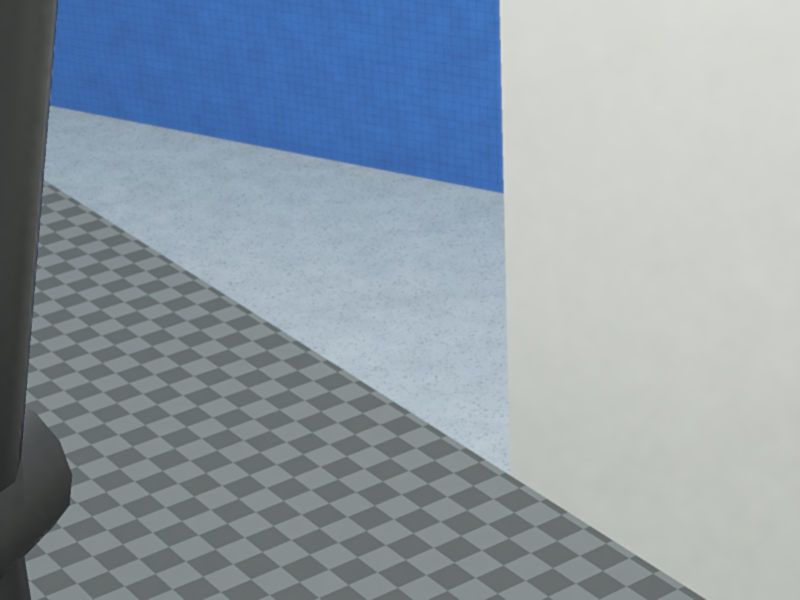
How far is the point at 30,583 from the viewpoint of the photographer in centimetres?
113.5

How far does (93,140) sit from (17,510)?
138.51 inches

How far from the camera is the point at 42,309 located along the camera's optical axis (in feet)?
4.891

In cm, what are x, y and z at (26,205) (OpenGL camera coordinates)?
(-15.4, 3.9, -76.3)

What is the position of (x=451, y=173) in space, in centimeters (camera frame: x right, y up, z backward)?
(11.0, 26.9, -393.8)

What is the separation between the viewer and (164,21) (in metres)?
4.213

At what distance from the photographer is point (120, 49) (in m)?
4.322

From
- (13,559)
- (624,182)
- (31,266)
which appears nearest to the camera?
(31,266)

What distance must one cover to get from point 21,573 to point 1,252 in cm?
18.2

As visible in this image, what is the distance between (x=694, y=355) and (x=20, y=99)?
908mm

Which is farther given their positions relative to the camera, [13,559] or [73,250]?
[73,250]

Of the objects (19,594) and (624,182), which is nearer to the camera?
(19,594)

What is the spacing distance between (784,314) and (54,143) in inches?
118.74

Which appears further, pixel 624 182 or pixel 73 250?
pixel 73 250

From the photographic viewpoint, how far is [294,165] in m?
4.085

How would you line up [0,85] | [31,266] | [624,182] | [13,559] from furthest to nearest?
[624,182] → [13,559] → [31,266] → [0,85]

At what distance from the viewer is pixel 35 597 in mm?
1121

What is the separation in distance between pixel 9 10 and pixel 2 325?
0.144 metres

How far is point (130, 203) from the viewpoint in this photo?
3.926 metres

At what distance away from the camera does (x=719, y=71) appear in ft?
4.692

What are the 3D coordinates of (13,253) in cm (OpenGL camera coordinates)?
(-16.0, 1.9, -76.8)

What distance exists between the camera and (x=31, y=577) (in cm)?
114.1

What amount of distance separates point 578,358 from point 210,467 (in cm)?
43.0
